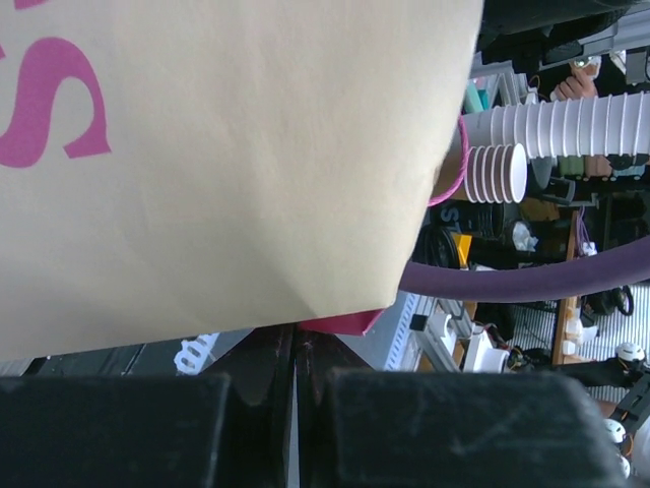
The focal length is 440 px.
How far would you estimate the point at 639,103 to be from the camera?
62.6 cm

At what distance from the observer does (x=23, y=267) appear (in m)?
0.075

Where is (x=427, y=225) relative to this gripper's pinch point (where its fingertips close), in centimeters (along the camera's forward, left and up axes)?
(61.7, -18.6, 5.1)

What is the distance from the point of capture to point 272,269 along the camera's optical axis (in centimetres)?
8.1

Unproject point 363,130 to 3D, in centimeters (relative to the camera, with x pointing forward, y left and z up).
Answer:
(7.2, -0.6, 1.9)

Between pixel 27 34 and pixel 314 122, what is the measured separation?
46 millimetres

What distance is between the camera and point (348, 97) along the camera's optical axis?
70mm

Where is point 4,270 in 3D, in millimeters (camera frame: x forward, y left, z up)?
(75, 57, -5)

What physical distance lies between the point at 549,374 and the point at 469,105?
941mm

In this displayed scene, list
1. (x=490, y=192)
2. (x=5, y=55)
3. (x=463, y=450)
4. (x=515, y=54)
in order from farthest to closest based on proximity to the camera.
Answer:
(x=490, y=192) > (x=515, y=54) > (x=5, y=55) > (x=463, y=450)

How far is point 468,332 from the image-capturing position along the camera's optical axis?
956 millimetres

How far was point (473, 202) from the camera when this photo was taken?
0.754 m

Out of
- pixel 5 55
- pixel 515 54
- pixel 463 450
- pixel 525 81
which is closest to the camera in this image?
pixel 463 450

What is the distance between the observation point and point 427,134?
0.249 ft

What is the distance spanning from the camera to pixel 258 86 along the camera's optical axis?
0.067m

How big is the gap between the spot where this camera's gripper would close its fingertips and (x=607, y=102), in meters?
0.684

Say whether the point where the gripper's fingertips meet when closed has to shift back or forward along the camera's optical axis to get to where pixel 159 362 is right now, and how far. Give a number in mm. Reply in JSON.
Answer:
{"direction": "forward", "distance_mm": 202}

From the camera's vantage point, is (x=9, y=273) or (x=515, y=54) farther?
(x=515, y=54)

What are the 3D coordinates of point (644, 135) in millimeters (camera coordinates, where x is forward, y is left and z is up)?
(626, -441, 149)

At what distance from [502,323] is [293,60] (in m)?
3.805

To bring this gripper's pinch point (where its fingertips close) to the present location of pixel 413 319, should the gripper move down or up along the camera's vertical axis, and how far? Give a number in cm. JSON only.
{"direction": "down", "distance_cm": 11.2}

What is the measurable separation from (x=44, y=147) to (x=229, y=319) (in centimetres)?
4.4

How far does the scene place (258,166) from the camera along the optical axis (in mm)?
72

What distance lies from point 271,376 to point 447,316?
2.708ft

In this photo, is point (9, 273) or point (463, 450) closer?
point (463, 450)

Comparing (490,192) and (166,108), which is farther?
(490,192)
